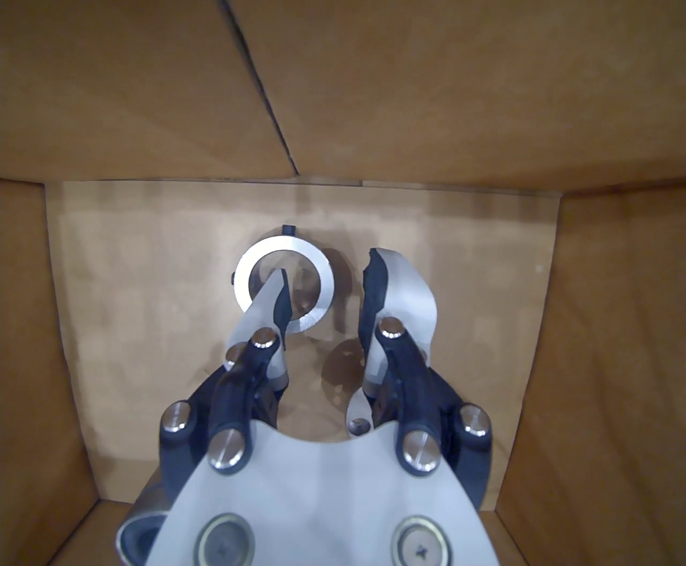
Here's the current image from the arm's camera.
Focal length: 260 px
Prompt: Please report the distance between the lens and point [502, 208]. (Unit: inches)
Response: 5.3 inches

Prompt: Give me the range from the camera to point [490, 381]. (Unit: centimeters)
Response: 15.1 centimeters

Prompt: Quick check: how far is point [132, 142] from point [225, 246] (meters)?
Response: 0.065 meters

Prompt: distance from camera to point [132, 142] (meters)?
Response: 0.078 meters

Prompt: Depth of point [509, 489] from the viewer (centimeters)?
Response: 15.6 centimeters

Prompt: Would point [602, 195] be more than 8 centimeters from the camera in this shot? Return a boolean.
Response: true

